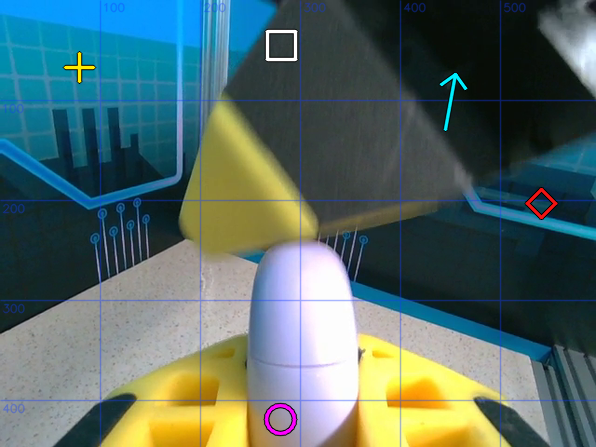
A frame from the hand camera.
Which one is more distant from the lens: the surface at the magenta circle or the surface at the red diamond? surface at the red diamond
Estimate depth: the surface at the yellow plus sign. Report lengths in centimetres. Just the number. 50.6
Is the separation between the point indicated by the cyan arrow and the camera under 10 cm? Yes.
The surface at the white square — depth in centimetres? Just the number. 7.5
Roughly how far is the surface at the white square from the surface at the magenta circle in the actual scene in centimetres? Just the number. 7.1
